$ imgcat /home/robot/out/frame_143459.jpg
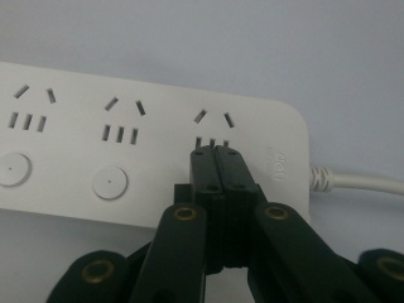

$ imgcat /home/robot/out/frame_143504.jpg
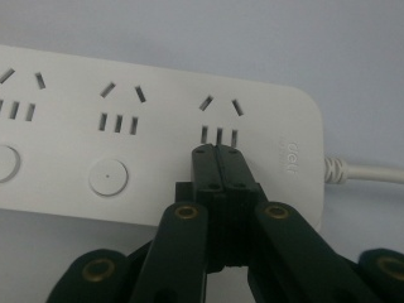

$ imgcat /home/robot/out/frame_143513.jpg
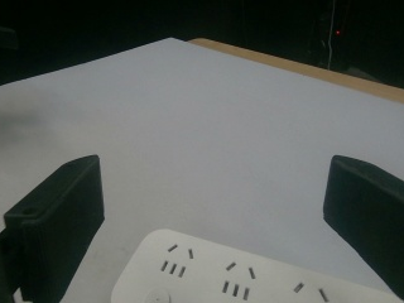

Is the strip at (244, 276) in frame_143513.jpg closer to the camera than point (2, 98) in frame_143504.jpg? no
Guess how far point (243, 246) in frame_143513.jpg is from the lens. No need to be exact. around 23 centimeters
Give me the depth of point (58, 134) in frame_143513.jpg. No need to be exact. around 37 centimeters
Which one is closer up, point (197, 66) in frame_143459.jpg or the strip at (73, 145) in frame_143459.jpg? the strip at (73, 145) in frame_143459.jpg
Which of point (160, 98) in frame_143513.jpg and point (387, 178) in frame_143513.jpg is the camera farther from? point (160, 98) in frame_143513.jpg
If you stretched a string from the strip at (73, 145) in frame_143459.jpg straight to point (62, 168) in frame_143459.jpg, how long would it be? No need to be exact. around 1 centimeter
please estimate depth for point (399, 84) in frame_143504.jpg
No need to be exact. around 18 centimeters
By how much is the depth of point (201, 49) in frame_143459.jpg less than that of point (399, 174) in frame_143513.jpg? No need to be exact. 12 centimeters
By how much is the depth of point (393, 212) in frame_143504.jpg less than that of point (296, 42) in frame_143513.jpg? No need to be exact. 188 centimeters
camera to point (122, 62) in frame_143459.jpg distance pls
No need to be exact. around 17 centimeters
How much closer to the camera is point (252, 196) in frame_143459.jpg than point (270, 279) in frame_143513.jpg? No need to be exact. 10 centimeters
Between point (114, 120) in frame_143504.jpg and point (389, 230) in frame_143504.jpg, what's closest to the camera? point (114, 120) in frame_143504.jpg
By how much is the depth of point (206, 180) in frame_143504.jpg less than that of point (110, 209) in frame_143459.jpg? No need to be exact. 3 centimeters
